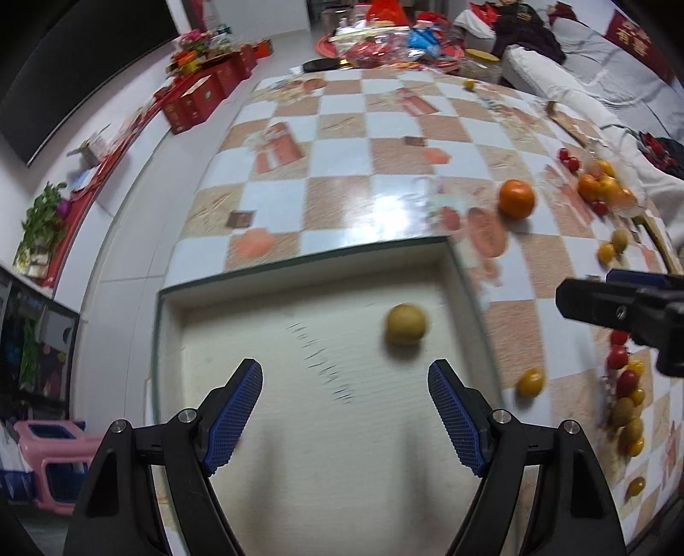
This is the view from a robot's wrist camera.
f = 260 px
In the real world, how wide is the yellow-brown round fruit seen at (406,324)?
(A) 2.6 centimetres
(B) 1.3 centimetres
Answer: (A) 2.6 centimetres
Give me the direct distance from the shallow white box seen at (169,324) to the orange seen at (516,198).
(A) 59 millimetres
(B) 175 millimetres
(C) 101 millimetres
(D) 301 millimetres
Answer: (D) 301 millimetres
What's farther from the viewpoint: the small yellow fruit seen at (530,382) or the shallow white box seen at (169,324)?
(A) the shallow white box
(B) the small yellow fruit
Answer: (A) the shallow white box
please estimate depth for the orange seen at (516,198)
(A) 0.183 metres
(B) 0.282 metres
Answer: (A) 0.183 metres
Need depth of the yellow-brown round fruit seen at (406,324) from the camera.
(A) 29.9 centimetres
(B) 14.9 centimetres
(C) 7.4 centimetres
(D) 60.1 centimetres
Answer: (B) 14.9 centimetres
